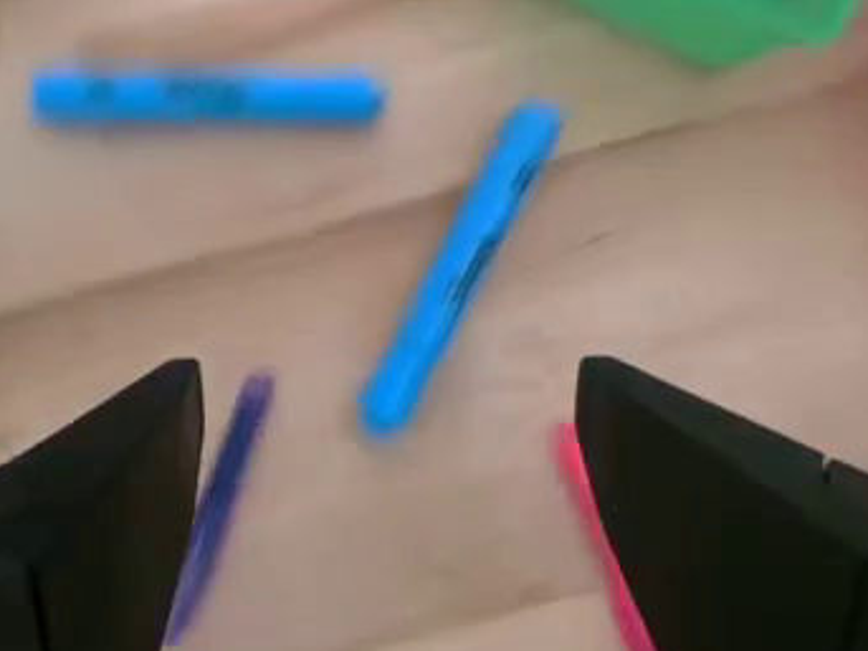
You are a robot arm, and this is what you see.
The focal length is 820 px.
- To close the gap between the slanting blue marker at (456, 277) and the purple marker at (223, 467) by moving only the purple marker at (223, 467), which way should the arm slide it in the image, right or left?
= right
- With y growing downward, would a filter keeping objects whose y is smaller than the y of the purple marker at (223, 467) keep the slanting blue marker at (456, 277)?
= yes
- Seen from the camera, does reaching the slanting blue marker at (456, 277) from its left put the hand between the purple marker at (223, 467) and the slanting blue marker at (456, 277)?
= yes
